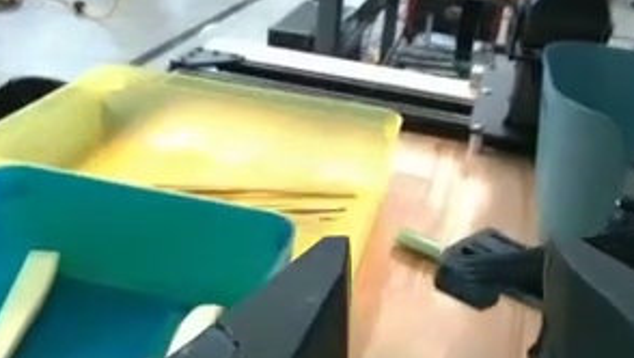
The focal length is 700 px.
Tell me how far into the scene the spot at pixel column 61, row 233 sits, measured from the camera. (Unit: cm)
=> 44.2
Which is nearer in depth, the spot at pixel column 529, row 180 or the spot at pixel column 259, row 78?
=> spot at pixel column 529, row 180
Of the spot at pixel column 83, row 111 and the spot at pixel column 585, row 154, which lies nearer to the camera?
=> spot at pixel column 585, row 154
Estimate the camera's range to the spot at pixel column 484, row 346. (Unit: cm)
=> 41.6
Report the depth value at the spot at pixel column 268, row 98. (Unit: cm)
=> 61.8
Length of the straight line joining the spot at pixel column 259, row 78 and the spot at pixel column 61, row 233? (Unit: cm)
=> 37.7
